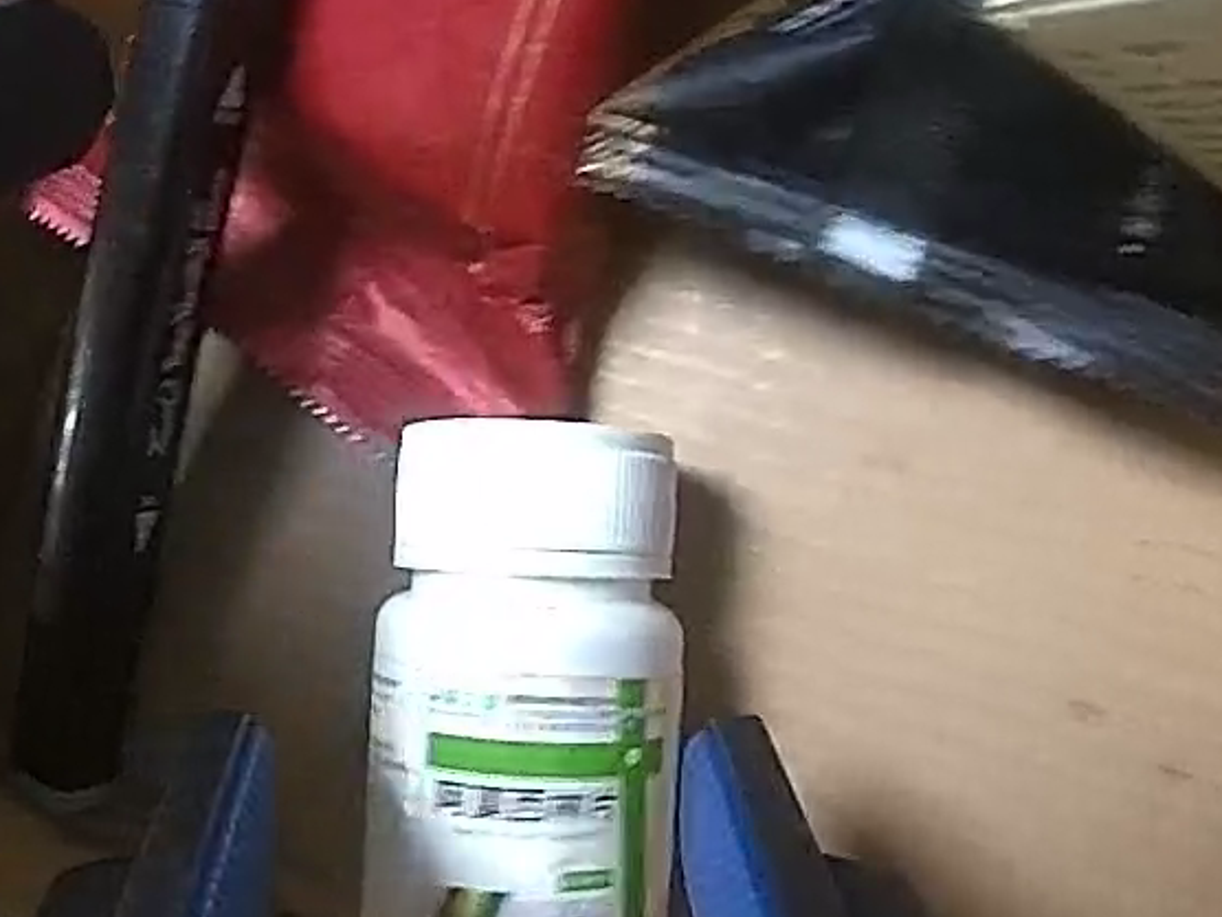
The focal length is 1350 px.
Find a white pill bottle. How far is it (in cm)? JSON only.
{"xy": [526, 711], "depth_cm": 12.6}
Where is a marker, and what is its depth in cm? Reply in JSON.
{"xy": [163, 249], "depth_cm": 15.8}
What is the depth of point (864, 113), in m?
0.129
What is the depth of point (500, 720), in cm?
12.6
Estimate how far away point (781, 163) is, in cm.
13.6
